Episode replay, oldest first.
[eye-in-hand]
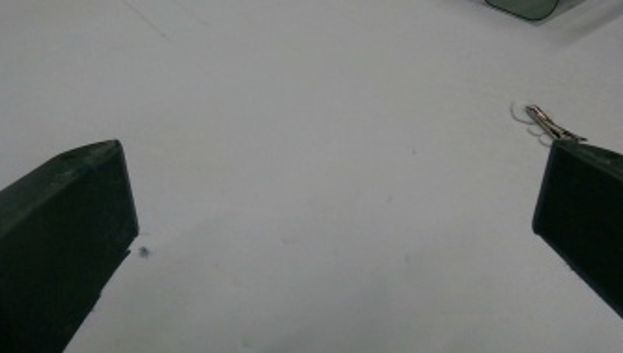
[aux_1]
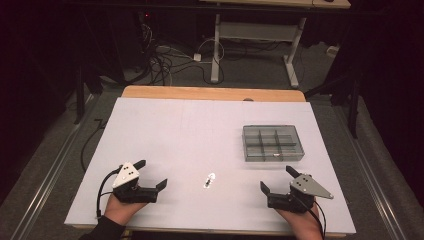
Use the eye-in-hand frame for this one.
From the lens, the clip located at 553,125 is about 8.4 in away.
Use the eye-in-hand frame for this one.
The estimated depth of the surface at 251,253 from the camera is 5.9 in.
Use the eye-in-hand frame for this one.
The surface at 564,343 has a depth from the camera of 5.2 in.
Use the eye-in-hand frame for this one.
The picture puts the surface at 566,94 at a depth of 9.3 in.
